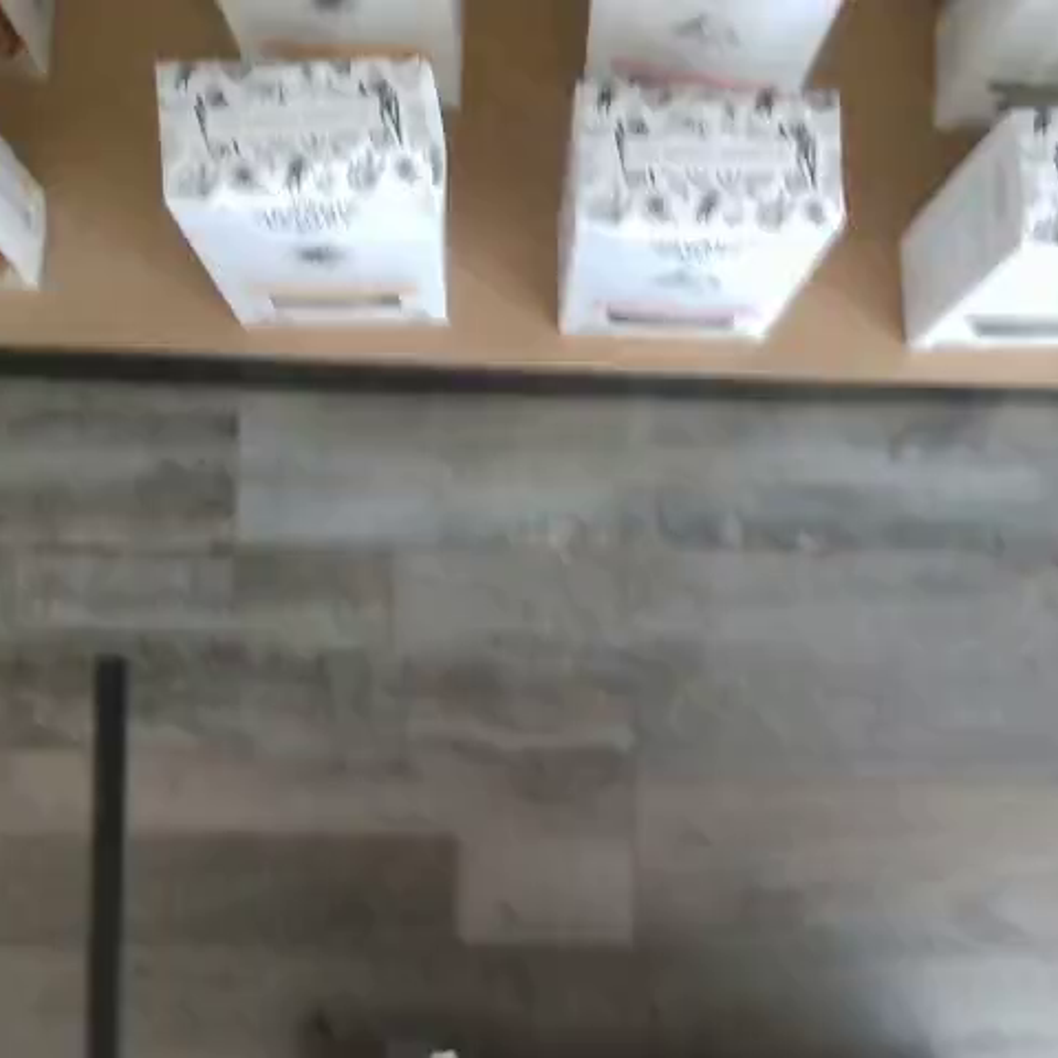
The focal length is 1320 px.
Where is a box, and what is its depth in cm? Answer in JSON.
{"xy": [305, 166], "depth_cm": 58.9}
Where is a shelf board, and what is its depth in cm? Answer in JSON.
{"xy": [128, 287], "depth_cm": 76.8}
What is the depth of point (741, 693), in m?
0.818
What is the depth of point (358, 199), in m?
0.600
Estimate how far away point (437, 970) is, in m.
0.789
